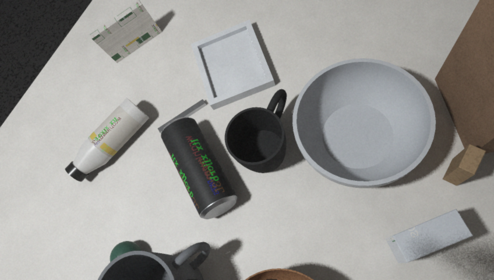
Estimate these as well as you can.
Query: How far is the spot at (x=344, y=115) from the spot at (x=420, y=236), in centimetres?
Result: 18.0 cm
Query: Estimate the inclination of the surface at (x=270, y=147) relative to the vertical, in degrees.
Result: 90°
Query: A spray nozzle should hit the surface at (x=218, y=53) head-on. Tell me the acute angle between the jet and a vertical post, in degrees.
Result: 0°
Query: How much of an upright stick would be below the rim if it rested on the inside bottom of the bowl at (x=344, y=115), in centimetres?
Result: 6.0 cm
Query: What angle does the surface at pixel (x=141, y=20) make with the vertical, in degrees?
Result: 0°
